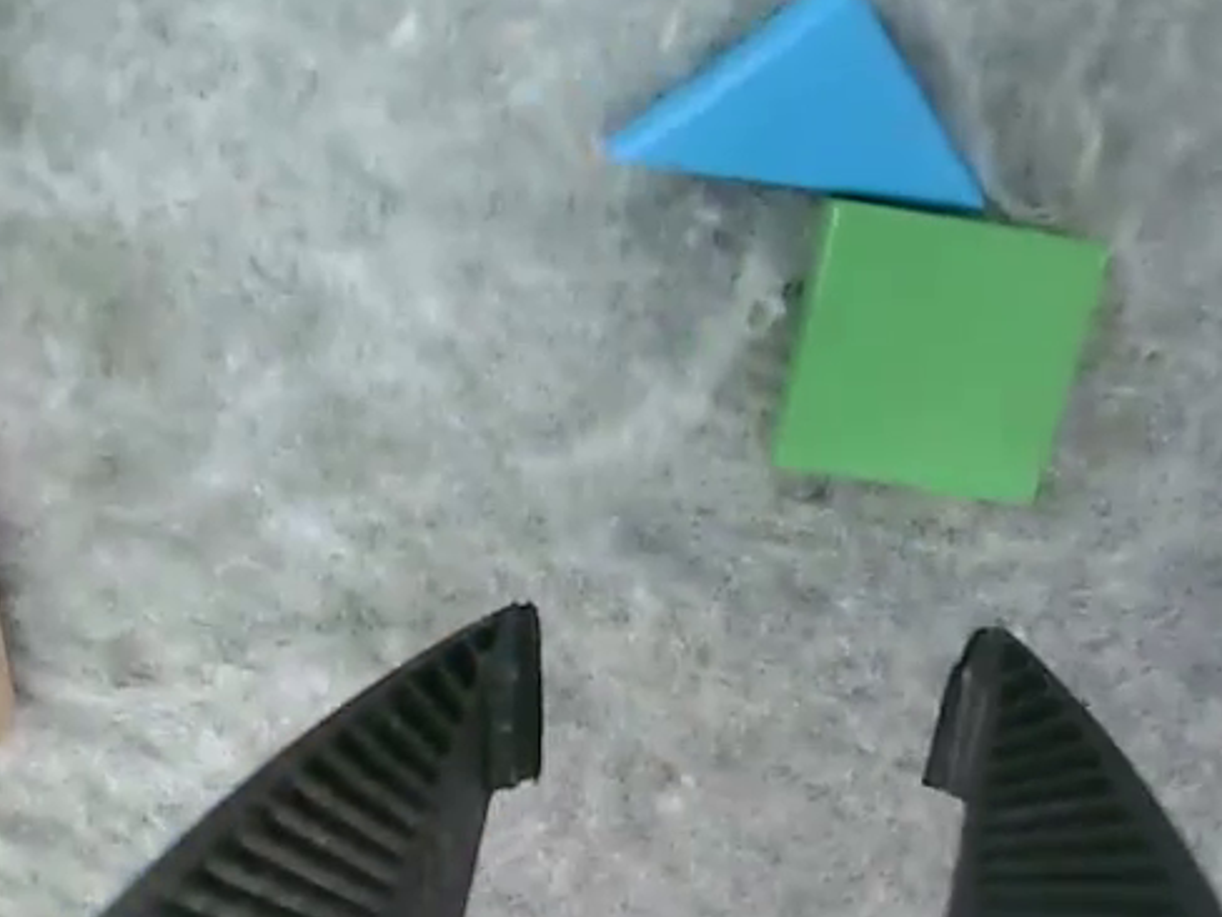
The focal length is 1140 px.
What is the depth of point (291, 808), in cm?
9.6
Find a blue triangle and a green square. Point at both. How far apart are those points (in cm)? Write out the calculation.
Blue triangle: pixel (815, 103), depth ≈ 14.0 cm
Green square: pixel (940, 349), depth ≈ 14.9 cm
Offset across the image ≈ 3.4 cm
Depth offset = 14.9 − 14.0 = 0.9 cm
Straight-line distance = √(offset across the image² + depth offset²) = √(3.4² + 0.9²) = 3.5 cm
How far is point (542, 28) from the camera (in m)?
0.15
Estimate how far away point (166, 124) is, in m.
0.15
